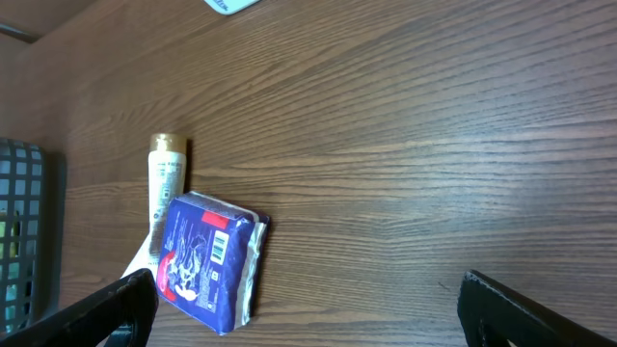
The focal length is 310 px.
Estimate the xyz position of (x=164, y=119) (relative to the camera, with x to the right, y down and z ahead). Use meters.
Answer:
(-0.220, -0.083, 0.485)

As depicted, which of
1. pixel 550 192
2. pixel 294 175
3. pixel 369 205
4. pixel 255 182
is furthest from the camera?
pixel 255 182

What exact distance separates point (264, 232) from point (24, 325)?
56.7 centimetres

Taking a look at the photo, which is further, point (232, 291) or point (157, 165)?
point (157, 165)

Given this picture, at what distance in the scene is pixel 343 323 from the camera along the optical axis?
1.029 ft

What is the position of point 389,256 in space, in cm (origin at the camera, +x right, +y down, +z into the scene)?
(8.0, 8.1, 29.7)

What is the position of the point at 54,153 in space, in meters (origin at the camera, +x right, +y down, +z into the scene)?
(-0.537, -0.039, 0.662)

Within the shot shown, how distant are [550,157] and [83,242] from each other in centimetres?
70.5

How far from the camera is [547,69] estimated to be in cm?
24.8

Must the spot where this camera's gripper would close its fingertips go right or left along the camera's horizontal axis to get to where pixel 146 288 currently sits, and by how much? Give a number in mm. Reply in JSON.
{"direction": "left", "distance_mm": 46}

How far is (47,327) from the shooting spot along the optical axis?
61 millimetres

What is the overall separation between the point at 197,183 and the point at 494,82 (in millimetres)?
368

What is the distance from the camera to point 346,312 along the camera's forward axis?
1.028 feet

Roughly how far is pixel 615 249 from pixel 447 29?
21.7 cm

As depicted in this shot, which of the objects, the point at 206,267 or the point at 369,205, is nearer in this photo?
the point at 369,205

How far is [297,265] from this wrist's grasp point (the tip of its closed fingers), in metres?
0.26

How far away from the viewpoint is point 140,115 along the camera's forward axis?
0.52m

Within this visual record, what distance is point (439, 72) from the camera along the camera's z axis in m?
0.29

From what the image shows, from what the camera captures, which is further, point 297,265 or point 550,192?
point 297,265

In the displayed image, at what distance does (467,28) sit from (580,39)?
0.08 m

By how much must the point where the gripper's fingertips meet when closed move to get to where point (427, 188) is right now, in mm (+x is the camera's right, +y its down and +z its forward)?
(112, -20, 190)

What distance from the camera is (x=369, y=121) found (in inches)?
12.53

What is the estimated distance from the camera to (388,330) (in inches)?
11.48

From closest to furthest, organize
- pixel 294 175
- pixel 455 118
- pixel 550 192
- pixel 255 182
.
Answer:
pixel 550 192 < pixel 455 118 < pixel 294 175 < pixel 255 182

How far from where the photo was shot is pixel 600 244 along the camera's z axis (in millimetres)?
224

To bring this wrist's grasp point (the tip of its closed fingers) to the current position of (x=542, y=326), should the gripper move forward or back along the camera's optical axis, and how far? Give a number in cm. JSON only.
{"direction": "back", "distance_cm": 3.3}

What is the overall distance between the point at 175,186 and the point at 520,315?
0.41 metres
